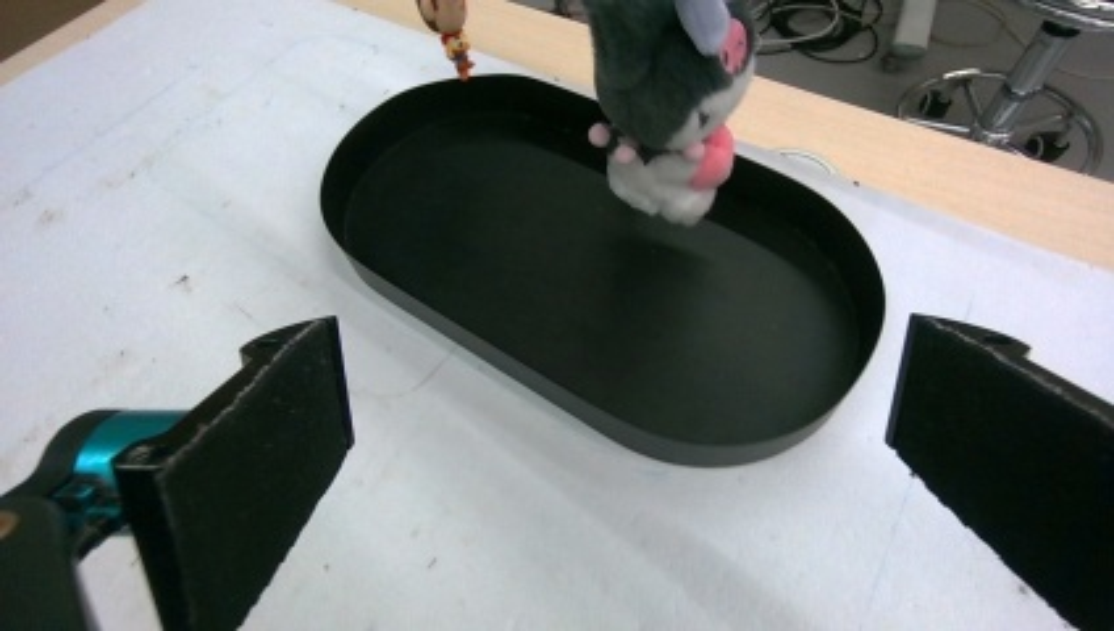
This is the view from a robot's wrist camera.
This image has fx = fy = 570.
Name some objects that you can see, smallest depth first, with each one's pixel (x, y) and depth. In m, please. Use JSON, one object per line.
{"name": "gray plush toy", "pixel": [671, 74], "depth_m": 0.209}
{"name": "black oval tray", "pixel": [484, 209], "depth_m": 0.327}
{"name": "metal swivel stool", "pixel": [1015, 111], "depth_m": 0.929}

